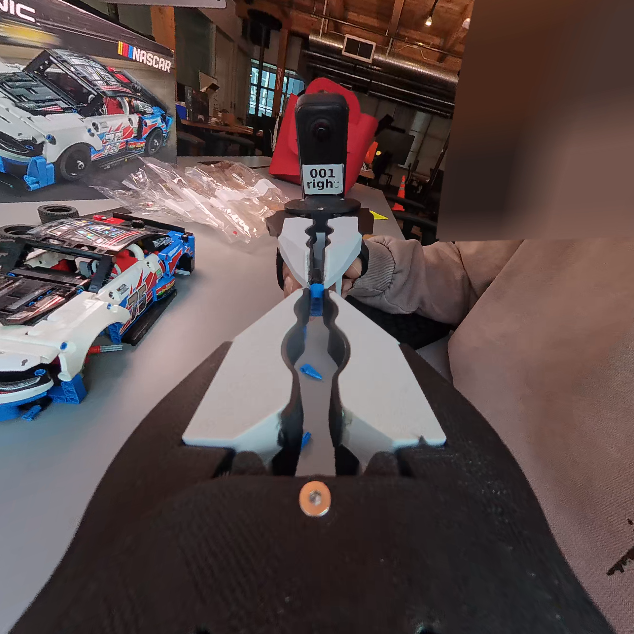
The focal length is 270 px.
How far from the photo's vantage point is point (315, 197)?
0.906 feet

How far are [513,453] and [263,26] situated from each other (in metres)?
5.31

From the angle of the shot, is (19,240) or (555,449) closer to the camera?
(555,449)

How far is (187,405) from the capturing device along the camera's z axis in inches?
2.84

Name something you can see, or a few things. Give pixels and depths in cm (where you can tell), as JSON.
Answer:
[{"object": "loose tyre", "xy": [56, 212]}, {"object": "red bag", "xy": [284, 151], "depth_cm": 92.8}]

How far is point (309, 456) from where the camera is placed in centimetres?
19.8

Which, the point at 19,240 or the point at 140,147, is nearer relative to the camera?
the point at 19,240

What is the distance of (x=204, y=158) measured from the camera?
96.9 centimetres

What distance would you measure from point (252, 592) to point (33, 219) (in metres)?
0.56

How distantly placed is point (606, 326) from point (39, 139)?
27.93 inches

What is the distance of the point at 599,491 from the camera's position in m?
0.15

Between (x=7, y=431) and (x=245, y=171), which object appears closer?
(x=7, y=431)

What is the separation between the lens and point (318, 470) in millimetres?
191

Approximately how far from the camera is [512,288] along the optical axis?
273 mm

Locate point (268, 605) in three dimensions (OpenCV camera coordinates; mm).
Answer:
(-7, 42, 39)

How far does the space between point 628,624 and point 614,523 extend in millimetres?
40

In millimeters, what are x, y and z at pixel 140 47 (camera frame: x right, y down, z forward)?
(-301, -459, 453)

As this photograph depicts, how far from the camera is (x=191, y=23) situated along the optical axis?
15.482 feet
